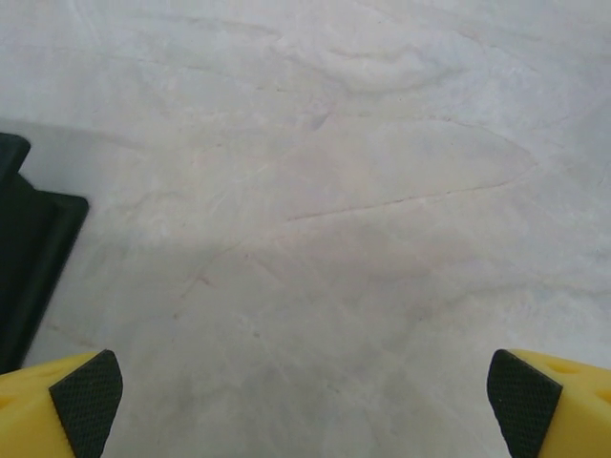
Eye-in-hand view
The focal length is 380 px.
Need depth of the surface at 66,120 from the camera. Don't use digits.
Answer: One hundred sixty-eight millimetres
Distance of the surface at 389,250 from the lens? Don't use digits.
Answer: One hundred forty-nine millimetres
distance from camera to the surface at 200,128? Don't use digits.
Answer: One hundred seventy millimetres
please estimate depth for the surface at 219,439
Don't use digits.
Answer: One hundred nineteen millimetres
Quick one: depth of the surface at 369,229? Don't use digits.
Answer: One hundred fifty-three millimetres
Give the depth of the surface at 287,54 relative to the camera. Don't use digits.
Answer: One hundred ninety-two millimetres
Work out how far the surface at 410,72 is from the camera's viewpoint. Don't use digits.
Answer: One hundred ninety-one millimetres
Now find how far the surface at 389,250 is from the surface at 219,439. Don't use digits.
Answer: Ninety millimetres
